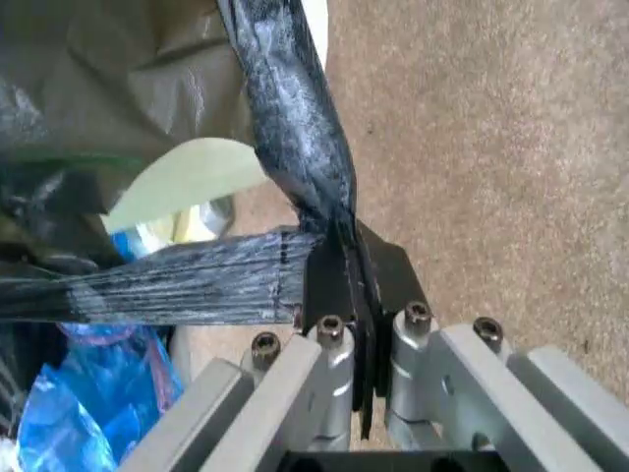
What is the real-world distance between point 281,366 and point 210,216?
53.7 cm

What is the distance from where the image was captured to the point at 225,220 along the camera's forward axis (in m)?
0.585

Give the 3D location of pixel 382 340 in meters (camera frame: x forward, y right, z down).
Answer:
(0.096, 0.022, 0.023)

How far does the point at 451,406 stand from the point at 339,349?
0.095 feet

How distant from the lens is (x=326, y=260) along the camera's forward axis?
0.380ft

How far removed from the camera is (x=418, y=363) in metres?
0.087

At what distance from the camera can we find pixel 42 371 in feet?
1.899

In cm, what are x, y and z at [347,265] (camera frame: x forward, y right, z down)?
(11.3, 1.3, 0.7)

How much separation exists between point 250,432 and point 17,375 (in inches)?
29.21

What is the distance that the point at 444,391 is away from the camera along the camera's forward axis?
0.078 m

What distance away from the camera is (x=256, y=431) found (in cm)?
5.8

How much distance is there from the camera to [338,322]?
0.087 m

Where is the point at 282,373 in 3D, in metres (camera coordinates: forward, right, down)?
(0.070, -0.006, 0.022)

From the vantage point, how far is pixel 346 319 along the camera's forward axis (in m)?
0.093

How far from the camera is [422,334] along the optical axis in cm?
8.8

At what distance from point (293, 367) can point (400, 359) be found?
0.034 meters
